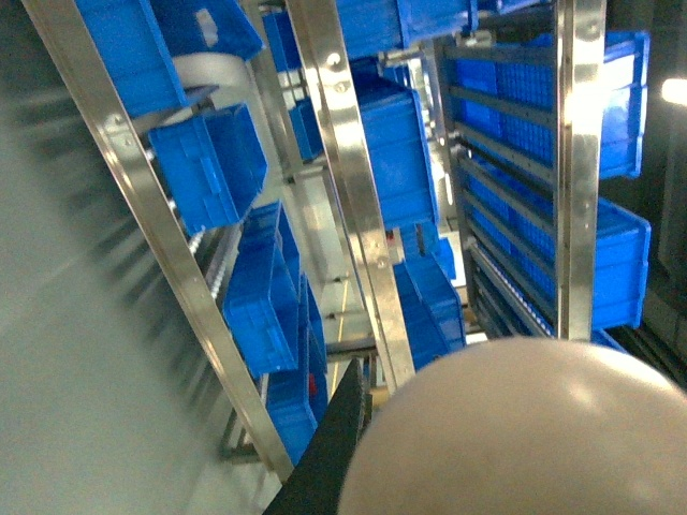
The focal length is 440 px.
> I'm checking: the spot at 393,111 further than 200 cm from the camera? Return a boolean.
False
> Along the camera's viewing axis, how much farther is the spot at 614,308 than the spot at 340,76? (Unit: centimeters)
Roughly 35.7 cm.
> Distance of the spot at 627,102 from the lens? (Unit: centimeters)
Roughly 104.8 cm.
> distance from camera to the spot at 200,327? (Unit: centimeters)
Roughly 133.3 cm.
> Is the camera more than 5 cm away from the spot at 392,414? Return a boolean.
True
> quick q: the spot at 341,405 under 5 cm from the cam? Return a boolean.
False
